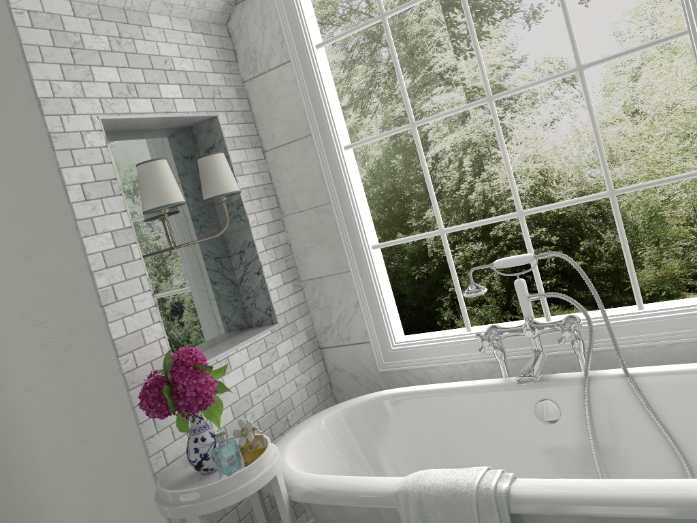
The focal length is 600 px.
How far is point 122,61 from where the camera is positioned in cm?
257

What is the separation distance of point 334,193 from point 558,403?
143 cm

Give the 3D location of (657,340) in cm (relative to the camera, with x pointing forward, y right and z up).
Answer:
(244, 125, -42)

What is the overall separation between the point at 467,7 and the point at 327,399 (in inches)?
82.3

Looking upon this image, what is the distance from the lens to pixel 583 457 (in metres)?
2.35

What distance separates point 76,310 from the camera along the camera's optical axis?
2.34 metres

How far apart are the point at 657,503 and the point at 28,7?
2592 mm

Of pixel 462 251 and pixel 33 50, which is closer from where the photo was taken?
pixel 33 50

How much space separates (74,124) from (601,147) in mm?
2080

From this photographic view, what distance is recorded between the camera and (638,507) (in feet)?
4.95

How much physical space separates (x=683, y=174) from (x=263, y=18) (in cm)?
208

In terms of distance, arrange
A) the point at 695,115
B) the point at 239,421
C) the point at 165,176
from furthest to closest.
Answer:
the point at 695,115
the point at 165,176
the point at 239,421

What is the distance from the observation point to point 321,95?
301cm

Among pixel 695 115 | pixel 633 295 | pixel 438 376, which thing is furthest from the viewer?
pixel 633 295

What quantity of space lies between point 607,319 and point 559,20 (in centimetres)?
575

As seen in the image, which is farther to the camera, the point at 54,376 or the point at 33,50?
the point at 54,376

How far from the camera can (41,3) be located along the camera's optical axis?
2305 mm

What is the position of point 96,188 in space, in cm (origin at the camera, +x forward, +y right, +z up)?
(234, -98, 19)

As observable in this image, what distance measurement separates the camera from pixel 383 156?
28.1 feet

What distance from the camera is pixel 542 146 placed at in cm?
745

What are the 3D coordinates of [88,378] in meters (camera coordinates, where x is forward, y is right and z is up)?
(2.39, -1.03, -0.56)

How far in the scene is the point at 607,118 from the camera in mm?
7031

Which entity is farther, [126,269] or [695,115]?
[695,115]
